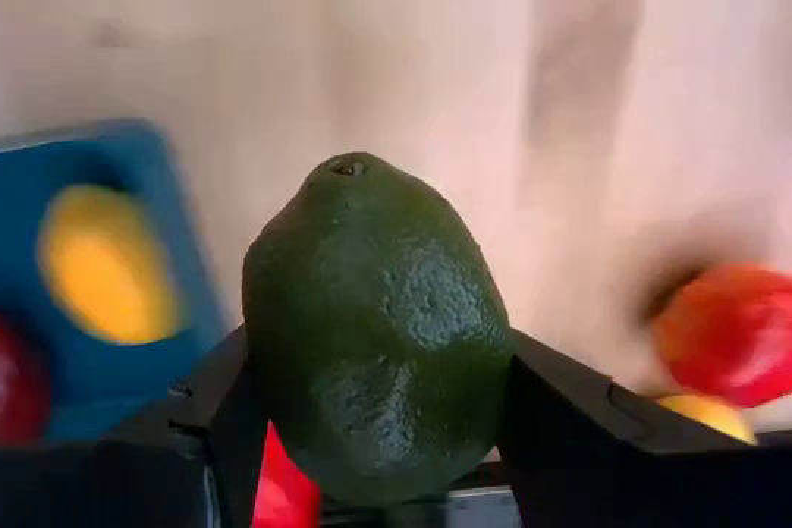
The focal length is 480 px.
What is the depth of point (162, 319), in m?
0.21
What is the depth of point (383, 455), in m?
0.08
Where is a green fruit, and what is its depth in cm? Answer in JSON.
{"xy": [379, 329], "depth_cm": 7.4}
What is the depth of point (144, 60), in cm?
21.1
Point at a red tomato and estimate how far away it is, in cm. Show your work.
Location: (728, 327)
Endpoints: (726, 266), (726, 399)
Span in the image = 399 - 266 = 133 px
Real span ≈ 7.1 cm
Distance = focal length · real span / span in the image = 480 · 7.1 / 133 = 25.6 cm
